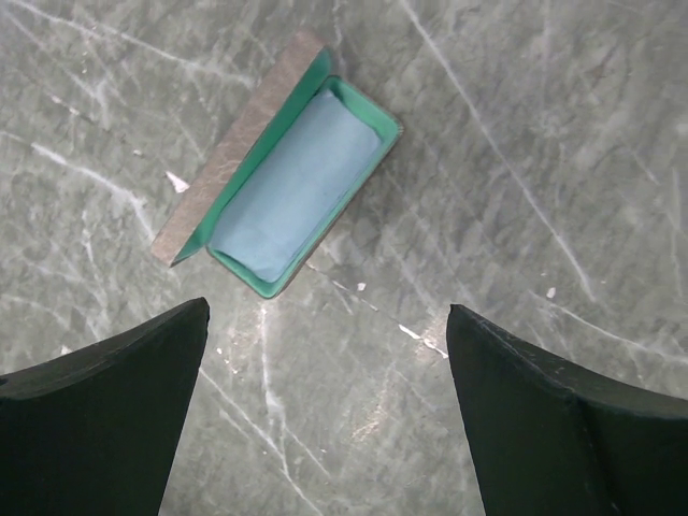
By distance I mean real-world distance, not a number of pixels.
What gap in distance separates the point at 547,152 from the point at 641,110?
68mm

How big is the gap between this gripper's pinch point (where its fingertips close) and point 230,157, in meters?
0.129

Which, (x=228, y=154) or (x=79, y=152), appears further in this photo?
(x=79, y=152)

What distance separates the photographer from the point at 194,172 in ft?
1.064

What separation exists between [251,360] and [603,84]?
0.333 m

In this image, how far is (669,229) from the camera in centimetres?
30.1

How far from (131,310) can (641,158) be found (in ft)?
1.329

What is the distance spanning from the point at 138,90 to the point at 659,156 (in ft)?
1.265

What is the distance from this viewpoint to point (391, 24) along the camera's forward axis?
0.298m

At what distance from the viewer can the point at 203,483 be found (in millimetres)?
361

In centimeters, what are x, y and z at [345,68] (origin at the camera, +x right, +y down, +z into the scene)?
(0.2, -14.0, 30.4)

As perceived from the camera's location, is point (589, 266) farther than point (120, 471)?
Yes

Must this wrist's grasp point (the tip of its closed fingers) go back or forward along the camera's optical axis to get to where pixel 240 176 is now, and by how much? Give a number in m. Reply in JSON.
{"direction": "forward", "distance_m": 0.119}

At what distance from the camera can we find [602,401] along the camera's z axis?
6.6 cm

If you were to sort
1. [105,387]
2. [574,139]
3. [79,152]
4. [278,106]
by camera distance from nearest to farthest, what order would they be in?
[105,387] < [278,106] < [574,139] < [79,152]

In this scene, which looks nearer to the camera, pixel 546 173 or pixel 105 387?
pixel 105 387

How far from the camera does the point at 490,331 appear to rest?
0.113 meters

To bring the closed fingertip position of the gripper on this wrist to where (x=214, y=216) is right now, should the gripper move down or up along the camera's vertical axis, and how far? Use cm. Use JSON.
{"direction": "up", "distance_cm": 4.8}

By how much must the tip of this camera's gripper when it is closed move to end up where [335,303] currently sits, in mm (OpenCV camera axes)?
(1, 16, 180)

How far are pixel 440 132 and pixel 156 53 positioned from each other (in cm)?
22.1

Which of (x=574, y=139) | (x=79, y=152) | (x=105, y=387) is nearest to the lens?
(x=105, y=387)

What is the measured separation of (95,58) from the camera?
31.8 centimetres

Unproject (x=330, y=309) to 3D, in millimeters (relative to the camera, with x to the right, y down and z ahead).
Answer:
(-9, 38, 330)

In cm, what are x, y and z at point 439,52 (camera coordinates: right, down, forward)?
(6.9, -14.8, 29.8)

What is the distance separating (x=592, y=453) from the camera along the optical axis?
0.203 ft

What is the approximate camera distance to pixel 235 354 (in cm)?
34.2

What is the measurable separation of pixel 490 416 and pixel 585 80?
0.284 meters
